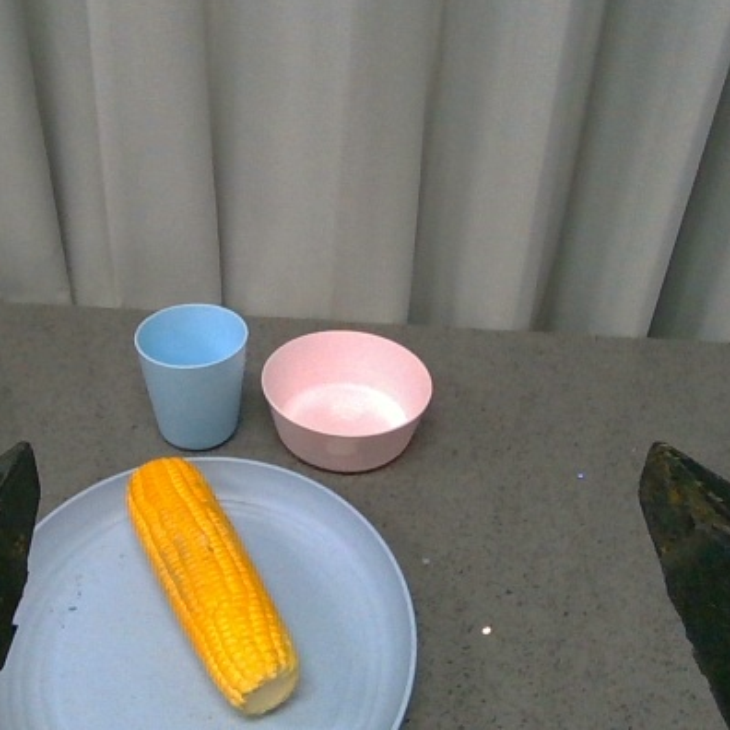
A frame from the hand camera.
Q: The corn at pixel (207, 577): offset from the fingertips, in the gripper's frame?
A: left by 38 mm, down by 240 mm, forward by 174 mm
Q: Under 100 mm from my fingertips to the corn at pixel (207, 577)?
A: no
